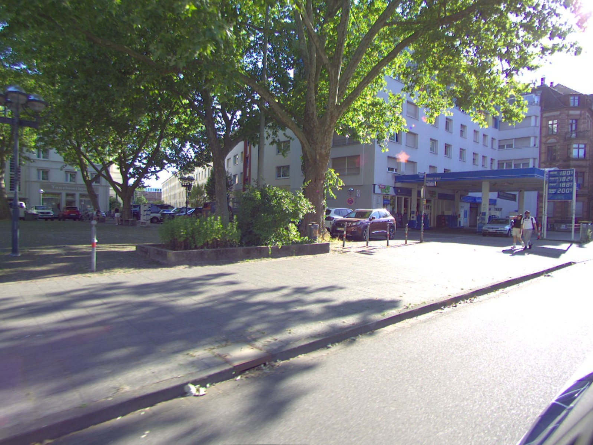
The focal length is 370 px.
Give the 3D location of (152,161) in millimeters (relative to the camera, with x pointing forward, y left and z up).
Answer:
(34543, 13901, 5686)

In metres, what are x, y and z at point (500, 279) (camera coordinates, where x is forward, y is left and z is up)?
(9.01, -4.75, -1.27)

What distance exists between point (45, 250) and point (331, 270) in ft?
24.2

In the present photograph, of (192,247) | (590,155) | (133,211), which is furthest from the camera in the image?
(590,155)

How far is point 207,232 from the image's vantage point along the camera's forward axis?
937 cm

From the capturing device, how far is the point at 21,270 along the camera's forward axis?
6.79m

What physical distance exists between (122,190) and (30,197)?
27060mm

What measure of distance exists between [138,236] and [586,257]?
17964mm

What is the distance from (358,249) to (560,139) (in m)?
51.1

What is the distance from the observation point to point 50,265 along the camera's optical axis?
7.31 metres

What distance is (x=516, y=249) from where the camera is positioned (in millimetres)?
16869

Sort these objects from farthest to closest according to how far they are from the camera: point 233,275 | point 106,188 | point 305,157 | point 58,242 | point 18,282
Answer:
point 106,188 → point 305,157 → point 58,242 → point 233,275 → point 18,282

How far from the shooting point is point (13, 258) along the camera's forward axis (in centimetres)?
783

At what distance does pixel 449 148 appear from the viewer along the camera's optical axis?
1749 inches

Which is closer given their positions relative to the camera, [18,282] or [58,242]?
[18,282]

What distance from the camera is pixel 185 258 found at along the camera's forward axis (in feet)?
28.3

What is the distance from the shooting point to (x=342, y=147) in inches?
1386

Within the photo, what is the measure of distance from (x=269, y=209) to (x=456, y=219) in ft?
121

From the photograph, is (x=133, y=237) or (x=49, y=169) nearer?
(x=133, y=237)

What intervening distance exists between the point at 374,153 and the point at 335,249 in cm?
2187

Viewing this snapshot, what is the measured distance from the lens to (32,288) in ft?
18.3

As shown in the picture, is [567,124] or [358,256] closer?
[358,256]

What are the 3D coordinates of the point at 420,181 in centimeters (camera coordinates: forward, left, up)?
(3634, -1185, 381)
